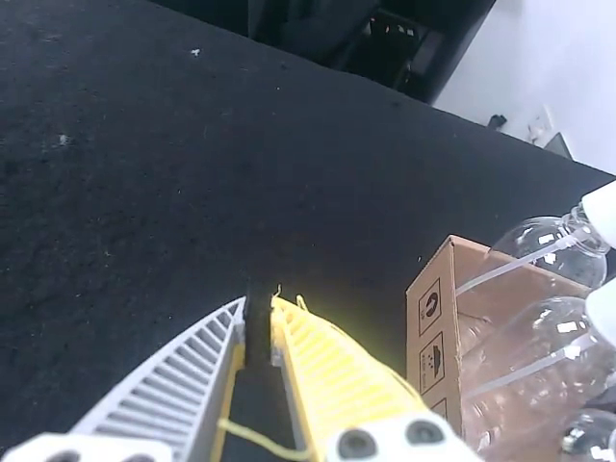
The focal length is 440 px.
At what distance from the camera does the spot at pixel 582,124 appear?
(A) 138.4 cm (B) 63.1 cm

(A) 138.4 cm

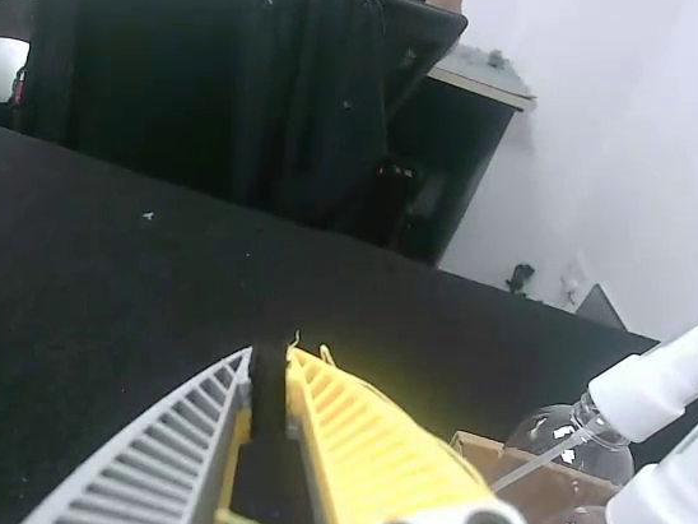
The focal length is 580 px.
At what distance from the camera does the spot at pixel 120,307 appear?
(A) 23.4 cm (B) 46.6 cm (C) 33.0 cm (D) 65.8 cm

(C) 33.0 cm

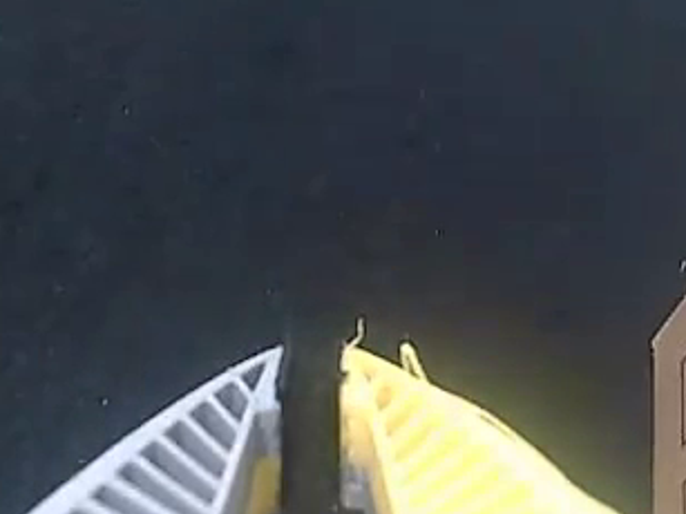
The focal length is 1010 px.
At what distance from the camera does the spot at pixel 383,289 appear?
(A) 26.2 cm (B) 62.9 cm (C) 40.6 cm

(A) 26.2 cm

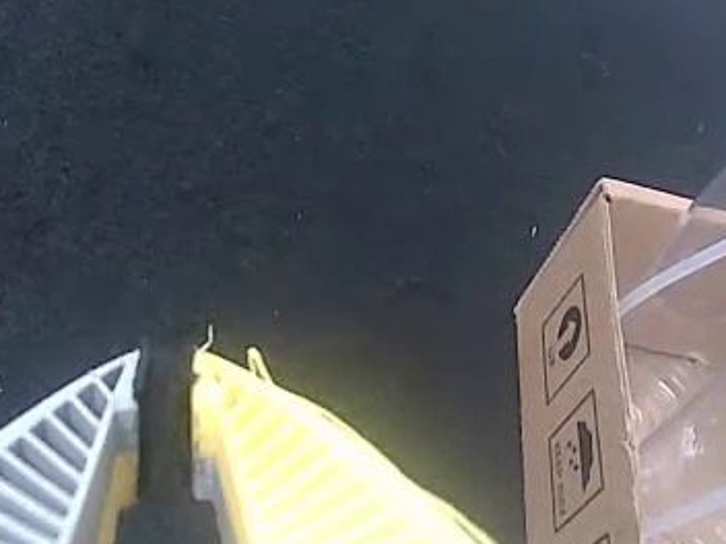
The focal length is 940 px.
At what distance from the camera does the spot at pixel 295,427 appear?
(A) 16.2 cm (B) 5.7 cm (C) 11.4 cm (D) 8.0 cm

(C) 11.4 cm

